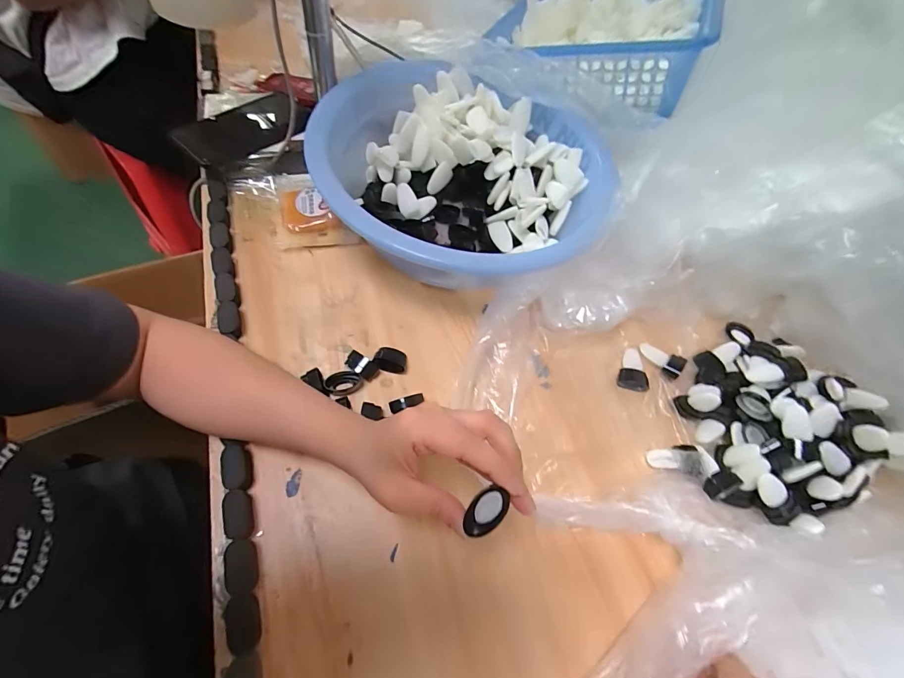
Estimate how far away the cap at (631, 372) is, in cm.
43.6
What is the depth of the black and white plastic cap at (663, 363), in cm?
45.1
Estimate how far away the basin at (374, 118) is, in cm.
46.4
